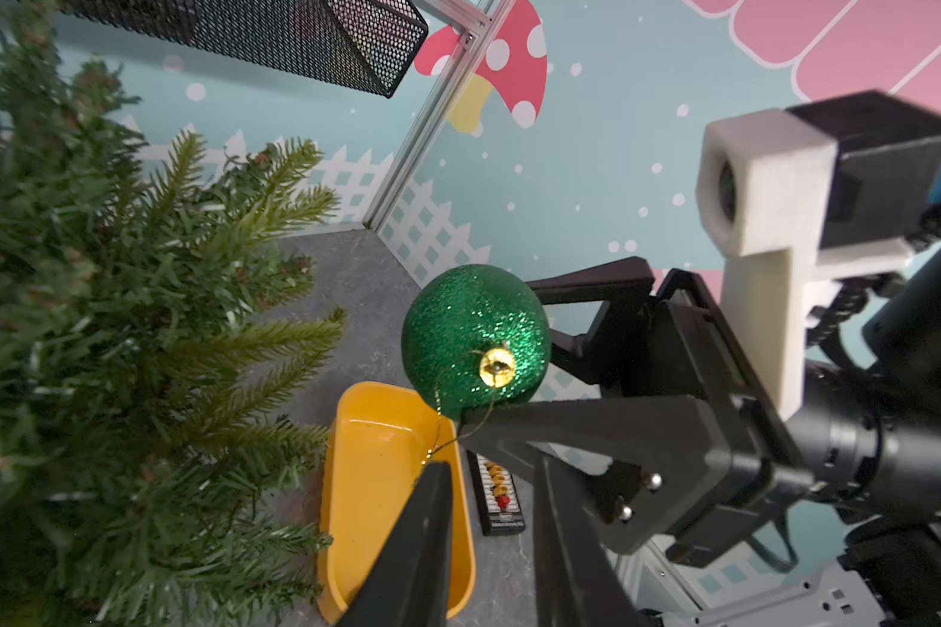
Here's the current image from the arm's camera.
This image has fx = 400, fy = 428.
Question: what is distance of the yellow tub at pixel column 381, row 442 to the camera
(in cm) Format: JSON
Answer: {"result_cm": 55.9}

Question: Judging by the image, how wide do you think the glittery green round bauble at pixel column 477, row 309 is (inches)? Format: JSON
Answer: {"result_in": 2.1}

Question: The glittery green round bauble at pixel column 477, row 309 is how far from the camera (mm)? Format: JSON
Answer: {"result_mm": 134}

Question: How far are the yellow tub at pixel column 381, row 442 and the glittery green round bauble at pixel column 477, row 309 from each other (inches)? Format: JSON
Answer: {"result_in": 19.1}

